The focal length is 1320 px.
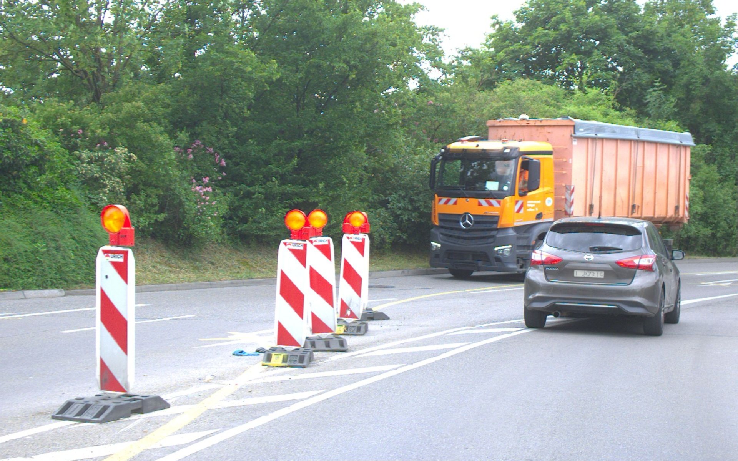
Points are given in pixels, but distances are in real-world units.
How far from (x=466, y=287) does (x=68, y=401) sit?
17.9 meters

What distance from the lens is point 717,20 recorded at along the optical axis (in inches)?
2190

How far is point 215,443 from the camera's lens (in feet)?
26.7

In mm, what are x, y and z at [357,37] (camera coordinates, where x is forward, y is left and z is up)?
(30186, 216, 4287)

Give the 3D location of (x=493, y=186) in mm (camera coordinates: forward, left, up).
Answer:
(30182, -2913, 887)

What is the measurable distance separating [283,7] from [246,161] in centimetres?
404

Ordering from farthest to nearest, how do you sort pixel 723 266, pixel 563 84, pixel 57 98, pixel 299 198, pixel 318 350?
pixel 563 84
pixel 723 266
pixel 299 198
pixel 57 98
pixel 318 350

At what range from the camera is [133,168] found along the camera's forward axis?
25.0 metres

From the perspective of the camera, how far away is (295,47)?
104 feet

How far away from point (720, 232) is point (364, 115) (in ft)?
62.0

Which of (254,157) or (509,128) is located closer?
(254,157)

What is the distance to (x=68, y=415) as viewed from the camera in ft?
29.5

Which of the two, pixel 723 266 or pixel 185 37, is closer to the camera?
pixel 185 37

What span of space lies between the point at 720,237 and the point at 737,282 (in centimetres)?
1438

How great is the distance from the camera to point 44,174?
74.9 feet

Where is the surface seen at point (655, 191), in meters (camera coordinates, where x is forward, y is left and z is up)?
(34.14, -7.50, 0.87)

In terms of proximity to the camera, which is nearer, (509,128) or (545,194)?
(545,194)

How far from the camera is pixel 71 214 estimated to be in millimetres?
22581

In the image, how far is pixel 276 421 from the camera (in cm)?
909

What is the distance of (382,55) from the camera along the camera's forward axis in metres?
30.1

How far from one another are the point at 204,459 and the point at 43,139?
16128mm

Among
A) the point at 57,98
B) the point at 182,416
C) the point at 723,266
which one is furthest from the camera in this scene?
the point at 723,266

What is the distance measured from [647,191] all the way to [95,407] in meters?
26.4
